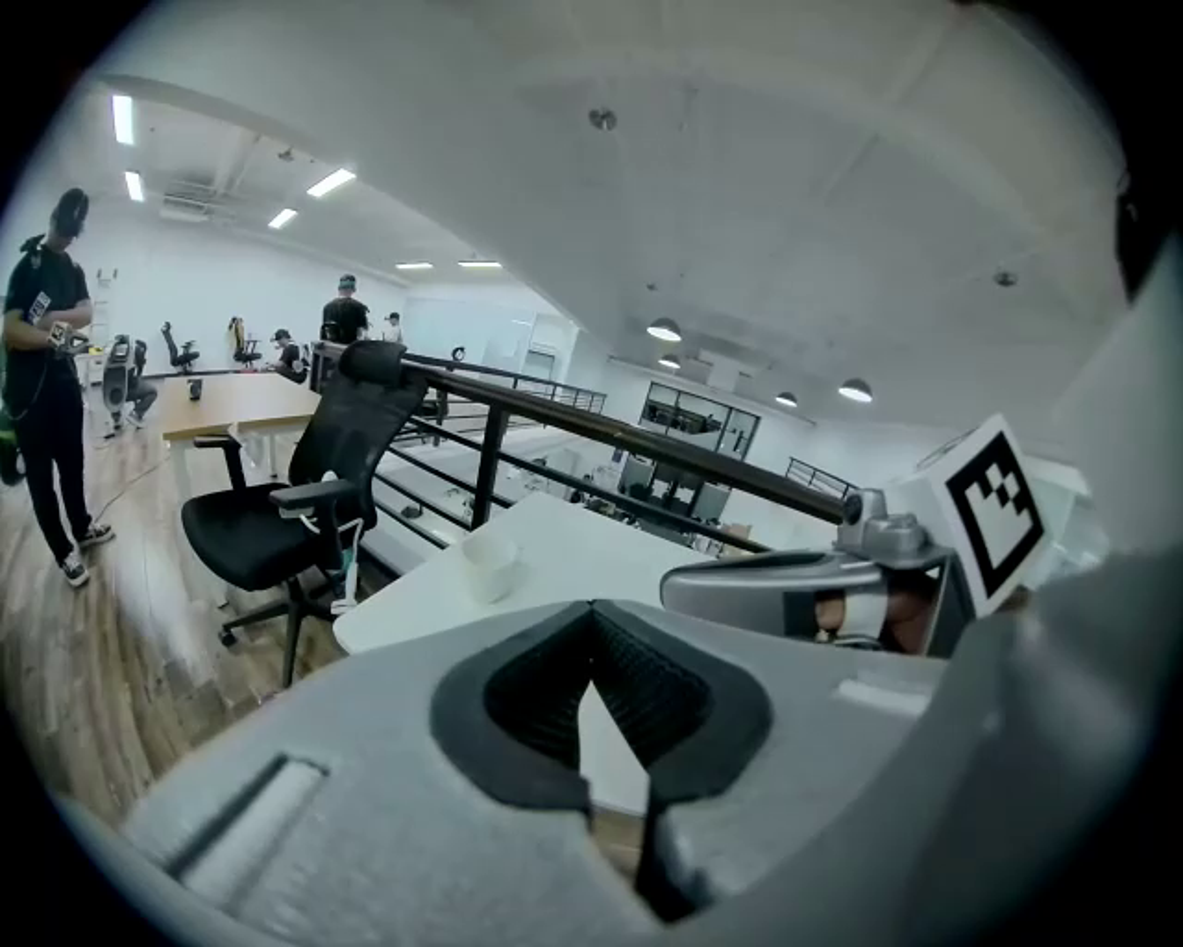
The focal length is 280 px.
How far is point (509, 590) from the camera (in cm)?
40.2
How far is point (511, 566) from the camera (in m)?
0.371
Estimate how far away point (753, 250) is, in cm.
270.5
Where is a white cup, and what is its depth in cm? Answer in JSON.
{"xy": [490, 557], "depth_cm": 36.7}
